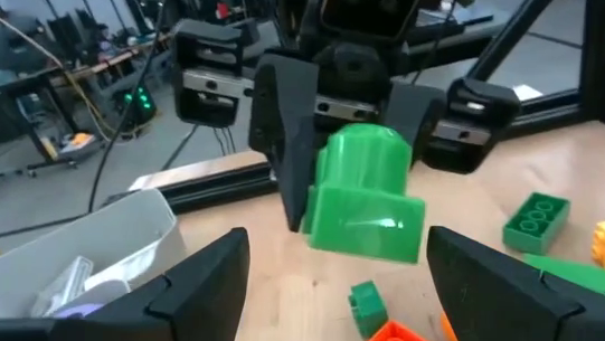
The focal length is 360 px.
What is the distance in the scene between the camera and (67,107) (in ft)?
12.963

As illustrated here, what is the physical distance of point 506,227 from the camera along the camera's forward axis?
319 millimetres

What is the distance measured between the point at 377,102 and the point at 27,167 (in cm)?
472.3

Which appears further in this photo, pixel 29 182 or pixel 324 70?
pixel 29 182

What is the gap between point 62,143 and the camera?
3.955 meters

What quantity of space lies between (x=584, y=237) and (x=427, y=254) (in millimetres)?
292

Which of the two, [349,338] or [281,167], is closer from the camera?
[281,167]

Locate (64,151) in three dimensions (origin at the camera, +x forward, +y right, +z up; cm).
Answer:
(384.6, -254.9, 20.4)

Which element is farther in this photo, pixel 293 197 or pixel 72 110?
pixel 72 110

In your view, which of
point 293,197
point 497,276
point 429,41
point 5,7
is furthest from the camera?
point 5,7

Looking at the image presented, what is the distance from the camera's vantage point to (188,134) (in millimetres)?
3586

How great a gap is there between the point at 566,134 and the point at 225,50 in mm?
462

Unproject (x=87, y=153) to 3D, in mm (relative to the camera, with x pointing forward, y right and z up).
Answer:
(3923, -2340, 183)

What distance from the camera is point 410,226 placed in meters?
0.099

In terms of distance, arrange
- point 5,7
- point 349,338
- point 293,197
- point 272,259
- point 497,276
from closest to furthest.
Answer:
point 497,276
point 293,197
point 349,338
point 272,259
point 5,7

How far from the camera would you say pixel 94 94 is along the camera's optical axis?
4.097m

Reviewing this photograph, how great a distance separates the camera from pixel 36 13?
3678 mm

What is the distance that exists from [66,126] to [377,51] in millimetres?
4682

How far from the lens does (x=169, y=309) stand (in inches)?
2.37

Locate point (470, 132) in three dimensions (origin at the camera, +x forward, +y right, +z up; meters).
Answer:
(0.195, 0.090, 0.020)

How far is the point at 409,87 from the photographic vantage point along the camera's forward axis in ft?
0.571

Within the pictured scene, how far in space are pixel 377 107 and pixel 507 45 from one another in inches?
13.06

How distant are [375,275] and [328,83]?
21.3cm
